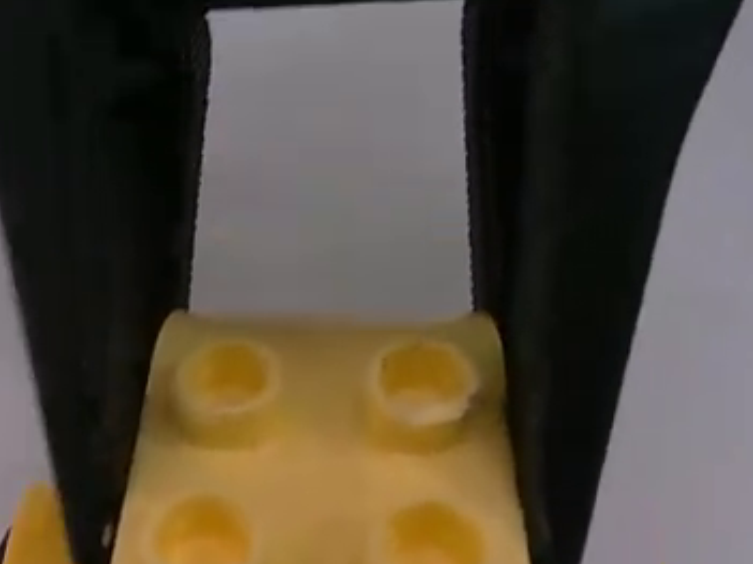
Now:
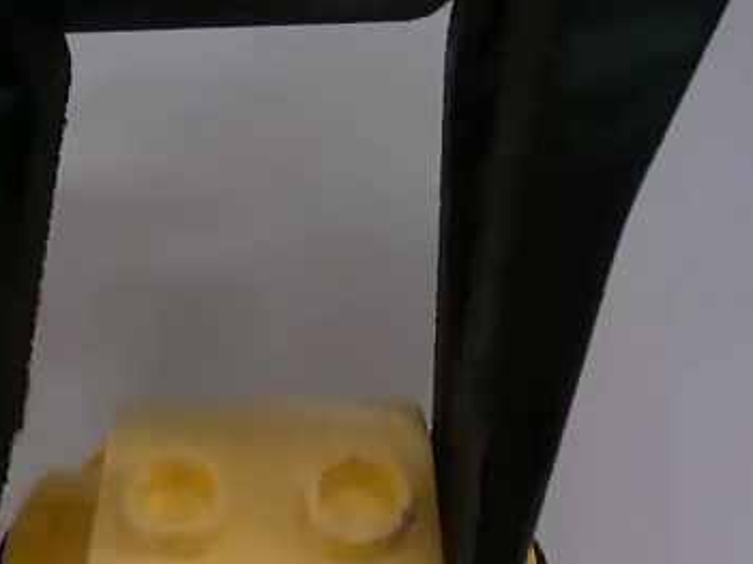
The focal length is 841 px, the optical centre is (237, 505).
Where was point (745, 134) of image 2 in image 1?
[726, 127]
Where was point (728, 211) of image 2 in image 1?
[708, 203]
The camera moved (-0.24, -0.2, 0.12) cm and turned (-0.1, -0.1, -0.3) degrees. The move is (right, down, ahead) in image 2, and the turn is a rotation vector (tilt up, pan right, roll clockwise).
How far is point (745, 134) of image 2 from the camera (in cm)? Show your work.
In image 1: (726, 127)
Lens distortion: small
With the camera's turn undone = (726, 127) rotated by (0.1, 0.1, 0.3) degrees = (730, 127)
Shift in x = 730 - 745 = -15 px
Pixels from centre = 730 - 237 = 493 px
Depth = (focal length * move right - pixels from centre * move ahead) / shift = (841 * (-0.24) - 493 * 0.12) / (-15) = (-201.84 - 59.16) / (-15) = -261 / (-15) = 17.4 cm
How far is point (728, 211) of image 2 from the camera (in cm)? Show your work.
In image 1: (708, 203)
Lens distortion: small
With the camera's turn undone = (708, 203) rotated by (0.1, 0.1, 0.3) degrees = (712, 204)
Shift in x = 712 - 728 = -16 px
Pixels from centre = 712 - 237 = 475 px
Depth = (focal length * move right - pixels from centre * move ahead) / shift = (841 * (-0.24) - 475 * 0.12) / (-16) = (-201.84 - 57) / (-16) = -258.84 / (-16) = 16.2 cm
